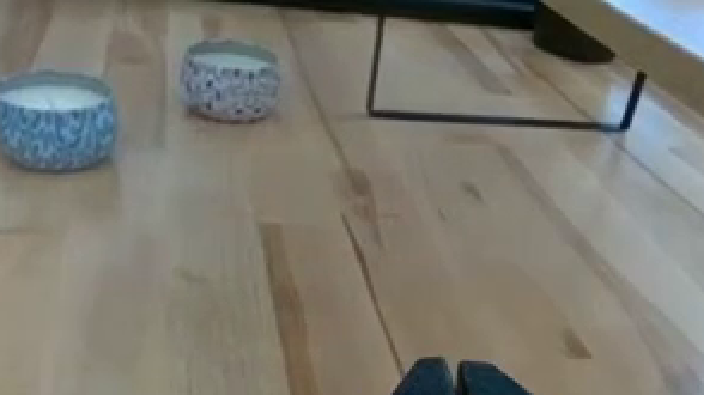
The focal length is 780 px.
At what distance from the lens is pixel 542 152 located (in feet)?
1.70

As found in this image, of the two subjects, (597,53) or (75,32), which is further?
(597,53)

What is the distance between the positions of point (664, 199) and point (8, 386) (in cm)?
37.9

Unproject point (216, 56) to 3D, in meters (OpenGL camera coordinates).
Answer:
(-0.084, 0.087, -0.505)

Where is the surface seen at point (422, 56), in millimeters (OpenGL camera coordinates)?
(61, 119, -677)

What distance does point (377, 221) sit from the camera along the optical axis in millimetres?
404

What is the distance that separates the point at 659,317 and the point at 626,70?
42.3 cm

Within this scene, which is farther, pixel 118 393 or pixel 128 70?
pixel 128 70

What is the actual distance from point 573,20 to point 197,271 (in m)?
0.18

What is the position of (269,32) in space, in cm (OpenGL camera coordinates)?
(-6.8, 13.8, -67.9)

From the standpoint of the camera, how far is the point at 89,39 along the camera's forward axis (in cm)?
59.6

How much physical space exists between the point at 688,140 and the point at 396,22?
0.30 metres

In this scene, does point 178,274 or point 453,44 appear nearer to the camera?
point 178,274

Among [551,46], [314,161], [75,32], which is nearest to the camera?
[314,161]

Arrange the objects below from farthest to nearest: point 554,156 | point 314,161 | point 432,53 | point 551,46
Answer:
point 551,46
point 432,53
point 554,156
point 314,161

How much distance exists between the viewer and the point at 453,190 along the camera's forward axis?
0.45 m

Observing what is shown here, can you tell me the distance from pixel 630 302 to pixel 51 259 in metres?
0.26

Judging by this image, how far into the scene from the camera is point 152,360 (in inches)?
11.31

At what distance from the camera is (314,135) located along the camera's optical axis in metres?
0.49

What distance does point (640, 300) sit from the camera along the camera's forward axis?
367mm

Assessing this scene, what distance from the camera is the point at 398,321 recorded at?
327mm

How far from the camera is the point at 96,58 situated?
0.56 meters

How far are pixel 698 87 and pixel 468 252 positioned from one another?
0.655ft
